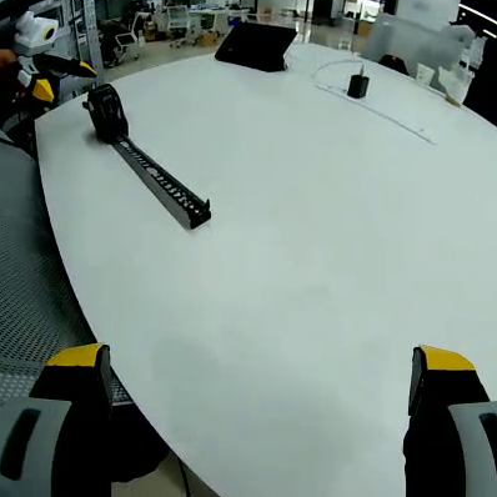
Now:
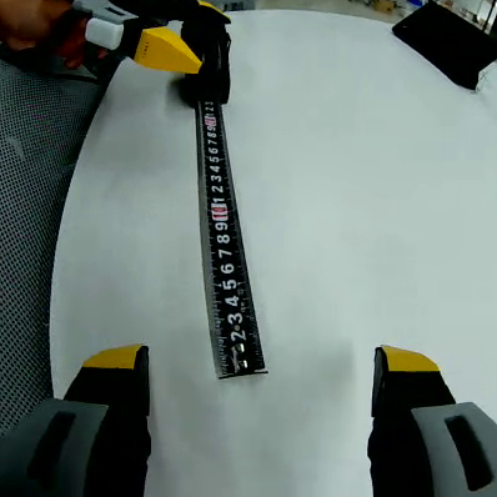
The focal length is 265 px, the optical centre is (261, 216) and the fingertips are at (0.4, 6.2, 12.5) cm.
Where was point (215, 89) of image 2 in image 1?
[117, 129]
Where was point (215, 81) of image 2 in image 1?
[117, 124]
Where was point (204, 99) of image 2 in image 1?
[114, 135]
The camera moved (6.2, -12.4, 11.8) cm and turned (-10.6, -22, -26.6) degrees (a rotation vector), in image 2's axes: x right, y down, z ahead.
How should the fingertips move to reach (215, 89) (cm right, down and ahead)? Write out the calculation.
Same point in image 1: (117, 129)
Lens distortion: too large to triangulate
Depth by eye ≈ 23.2 cm
Right of the camera ≈ -4.4 cm
Down from the camera ≈ -12.3 cm
From the fingertips = (right, down, depth) − fingertips = (-4.4, -12.3, 23.2) − (0.4, 6.2, 12.5) = (-4.8, -18.5, 10.7) cm
Between the fingers? no
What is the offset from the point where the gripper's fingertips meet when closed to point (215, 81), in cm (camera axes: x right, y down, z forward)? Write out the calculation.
Same point in image 1: (117, 124)
Lens distortion: too large to triangulate
Depth by eye ≈ 22.8 cm
Right of the camera ≈ -4.4 cm
Down from the camera ≈ -12.9 cm
From the fingertips = (right, down, depth) − fingertips = (-4.4, -12.9, 22.8) − (0.4, 6.2, 12.5) = (-4.8, -19.1, 10.3) cm
Between the fingers? no
